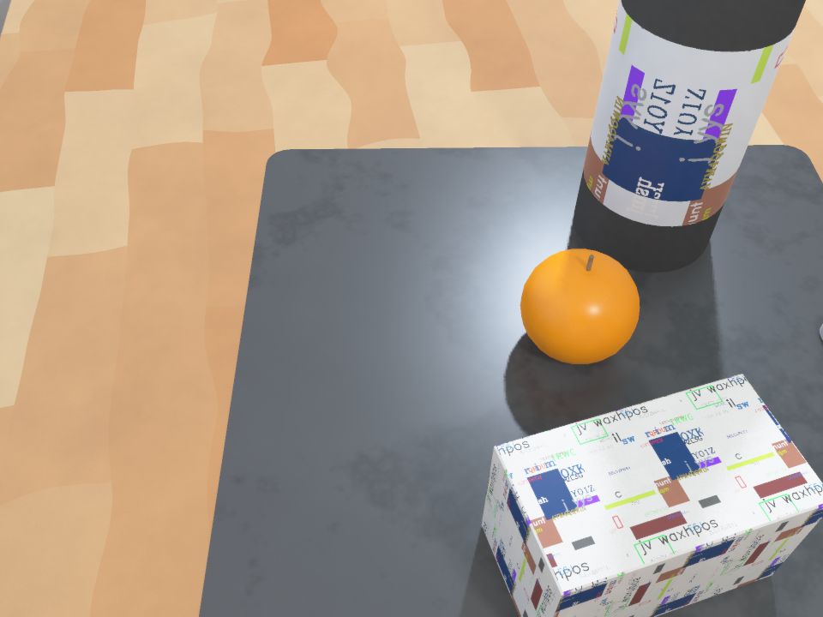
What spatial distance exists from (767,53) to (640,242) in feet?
0.428

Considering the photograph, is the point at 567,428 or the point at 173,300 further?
the point at 173,300

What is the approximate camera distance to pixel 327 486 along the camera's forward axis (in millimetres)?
408

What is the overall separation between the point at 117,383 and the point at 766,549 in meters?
0.337

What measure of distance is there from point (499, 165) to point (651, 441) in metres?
0.282

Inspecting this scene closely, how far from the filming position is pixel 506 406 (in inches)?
17.31

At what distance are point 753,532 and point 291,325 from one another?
0.889 feet

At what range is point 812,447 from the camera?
16.68 inches

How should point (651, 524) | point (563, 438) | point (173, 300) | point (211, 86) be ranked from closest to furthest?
point (651, 524) < point (563, 438) < point (173, 300) < point (211, 86)

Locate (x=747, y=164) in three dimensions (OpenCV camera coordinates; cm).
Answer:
(23.8, -10.2, 57.2)

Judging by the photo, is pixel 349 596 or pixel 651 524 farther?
pixel 349 596

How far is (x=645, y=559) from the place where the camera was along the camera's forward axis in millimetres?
305

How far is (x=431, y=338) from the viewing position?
1.542 feet

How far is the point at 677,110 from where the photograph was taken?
414 millimetres

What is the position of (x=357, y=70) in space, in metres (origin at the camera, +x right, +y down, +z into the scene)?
(-0.043, -0.190, 0.646)

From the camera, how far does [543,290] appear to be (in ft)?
1.401

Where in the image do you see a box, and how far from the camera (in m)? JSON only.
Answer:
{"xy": [649, 505], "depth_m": 0.320}

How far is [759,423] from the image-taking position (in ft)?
1.130
